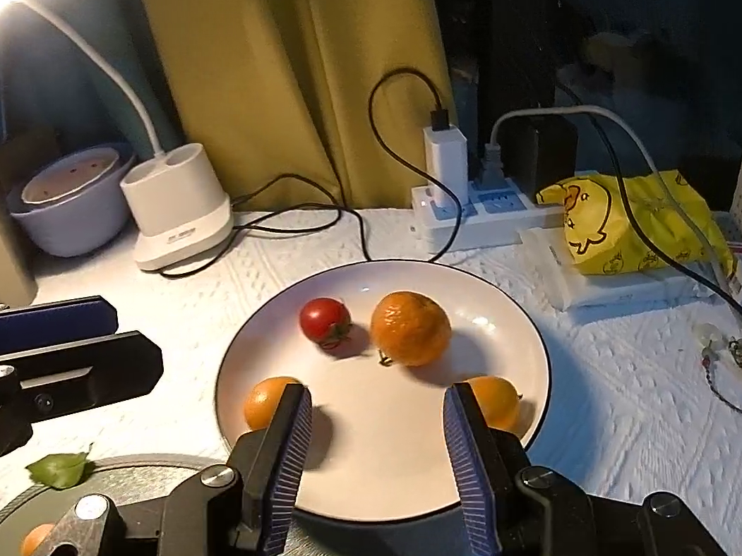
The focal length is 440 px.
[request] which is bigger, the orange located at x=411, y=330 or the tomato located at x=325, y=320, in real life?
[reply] The orange
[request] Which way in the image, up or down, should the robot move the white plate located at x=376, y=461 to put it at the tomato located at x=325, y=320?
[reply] Up
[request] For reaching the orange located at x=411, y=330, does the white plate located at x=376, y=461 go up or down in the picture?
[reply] Up
